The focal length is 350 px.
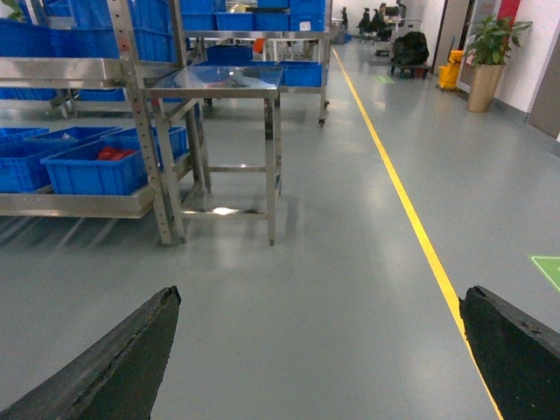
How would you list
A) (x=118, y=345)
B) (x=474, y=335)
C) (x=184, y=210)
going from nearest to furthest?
(x=118, y=345) → (x=474, y=335) → (x=184, y=210)

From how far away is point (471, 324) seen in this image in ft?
0.315

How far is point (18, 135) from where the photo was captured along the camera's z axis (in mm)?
2093

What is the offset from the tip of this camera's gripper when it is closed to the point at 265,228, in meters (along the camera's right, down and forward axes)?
(-0.120, 0.036, 1.846)

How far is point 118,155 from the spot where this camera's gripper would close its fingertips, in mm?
1938

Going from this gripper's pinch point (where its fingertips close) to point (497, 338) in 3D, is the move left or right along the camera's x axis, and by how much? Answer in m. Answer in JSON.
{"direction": "right", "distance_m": 0.043}

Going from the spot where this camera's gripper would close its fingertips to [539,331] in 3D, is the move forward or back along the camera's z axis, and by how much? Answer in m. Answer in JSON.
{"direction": "back", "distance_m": 0.020}

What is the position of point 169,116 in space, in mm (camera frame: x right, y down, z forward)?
(-529, -463, 1594)

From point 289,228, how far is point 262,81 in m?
0.785

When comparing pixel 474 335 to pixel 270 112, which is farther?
pixel 270 112

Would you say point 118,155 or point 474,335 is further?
point 118,155

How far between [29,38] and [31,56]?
73 mm

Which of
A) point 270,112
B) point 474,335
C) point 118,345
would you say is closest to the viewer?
point 118,345

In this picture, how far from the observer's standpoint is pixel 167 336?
0.303 feet

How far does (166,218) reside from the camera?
170.8cm

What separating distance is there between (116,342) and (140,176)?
1707mm

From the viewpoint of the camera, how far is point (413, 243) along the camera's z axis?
1.826 m

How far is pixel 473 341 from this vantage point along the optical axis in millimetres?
95

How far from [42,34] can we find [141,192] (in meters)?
0.880

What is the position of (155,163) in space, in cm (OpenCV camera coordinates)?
(-57.7, -24.5, 155.3)

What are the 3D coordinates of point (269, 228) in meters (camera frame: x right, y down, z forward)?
(-0.078, 0.053, 1.754)

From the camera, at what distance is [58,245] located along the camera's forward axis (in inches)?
71.75

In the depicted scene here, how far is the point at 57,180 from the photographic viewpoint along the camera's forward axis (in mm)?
1507

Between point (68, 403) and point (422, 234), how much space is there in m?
2.002

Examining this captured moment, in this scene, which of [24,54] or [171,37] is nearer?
[24,54]

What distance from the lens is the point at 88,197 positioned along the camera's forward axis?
59.18 inches
